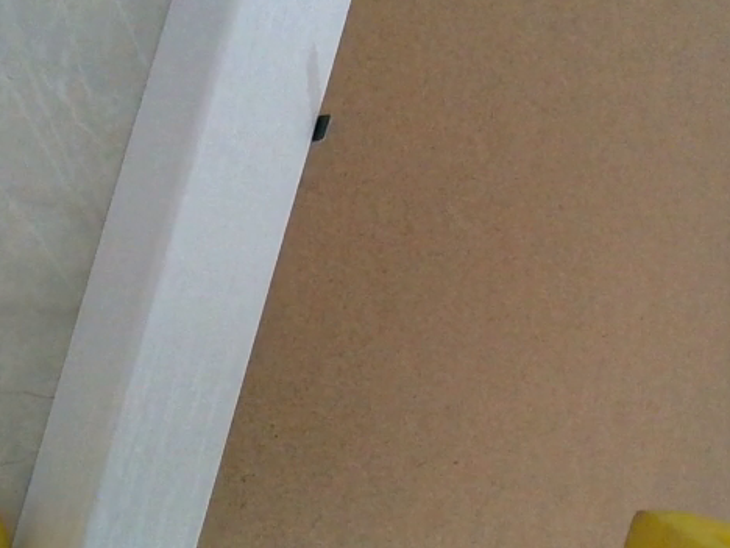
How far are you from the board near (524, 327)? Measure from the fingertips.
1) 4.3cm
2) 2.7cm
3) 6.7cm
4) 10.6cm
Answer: 4
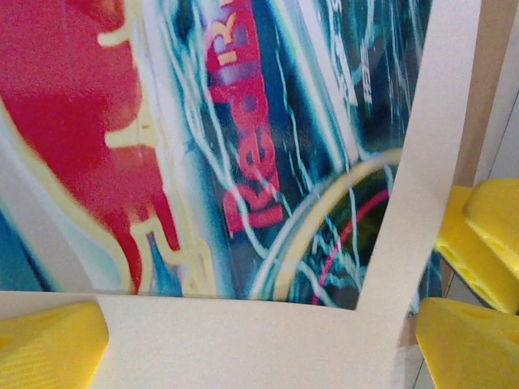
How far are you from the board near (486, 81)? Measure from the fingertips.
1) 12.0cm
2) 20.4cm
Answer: 2
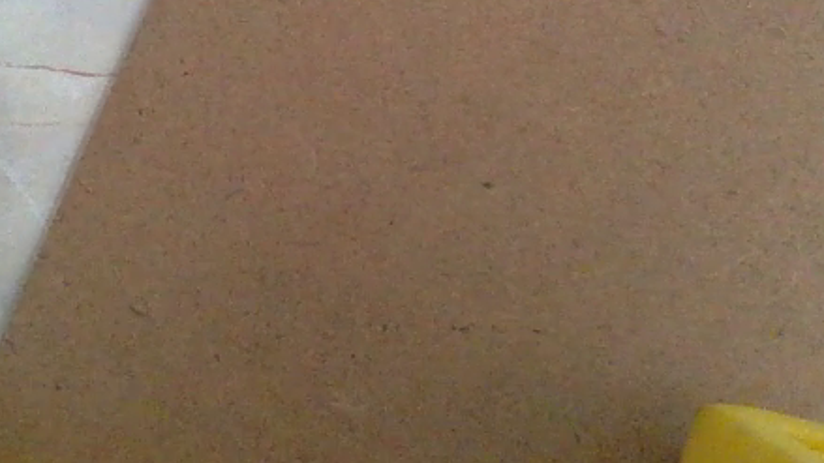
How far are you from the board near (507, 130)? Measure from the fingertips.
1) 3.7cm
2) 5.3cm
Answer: 2
